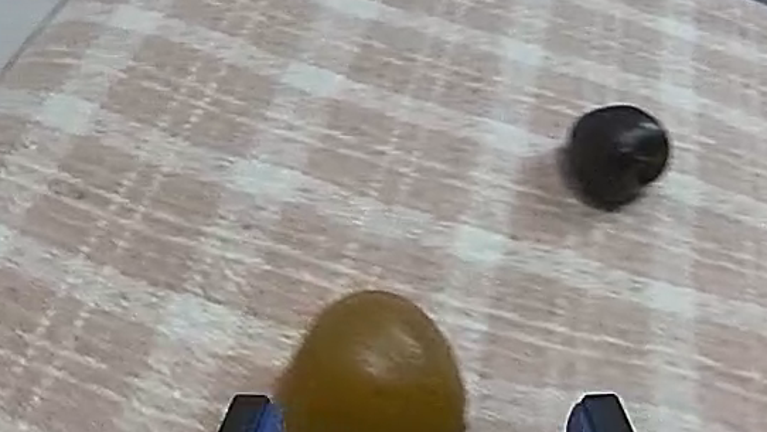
- To separate the olive-brown fruit at 374,384 from the dark fruit at 617,155 by inserting the gripper between them, on which side of the dark fruit at 617,155 does it enter in the image, left or right?
- left
- To slide the dark fruit at 617,155 away from the olive-brown fruit at 374,384, which way do I push it, right or left, from the camera's view?
- right
